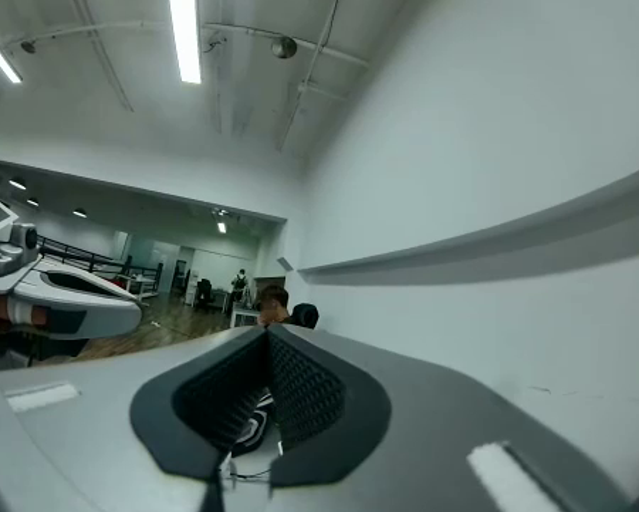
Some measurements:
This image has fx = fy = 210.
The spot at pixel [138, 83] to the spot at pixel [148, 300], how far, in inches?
202.7 in
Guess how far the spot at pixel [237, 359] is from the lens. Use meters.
0.084 m
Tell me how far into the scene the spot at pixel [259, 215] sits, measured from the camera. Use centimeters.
280.5 cm
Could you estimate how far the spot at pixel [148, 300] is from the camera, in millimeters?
4566 mm
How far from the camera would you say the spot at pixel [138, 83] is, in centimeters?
151.0 cm
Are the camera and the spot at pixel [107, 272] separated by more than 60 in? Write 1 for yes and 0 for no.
1
